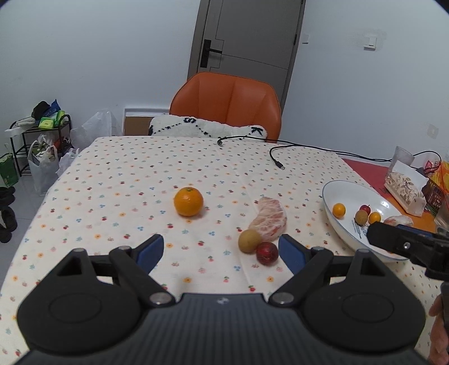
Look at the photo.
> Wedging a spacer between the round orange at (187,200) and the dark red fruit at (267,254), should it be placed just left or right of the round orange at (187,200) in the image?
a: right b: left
a
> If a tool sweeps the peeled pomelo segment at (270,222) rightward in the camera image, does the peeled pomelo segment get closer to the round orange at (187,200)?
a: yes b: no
b
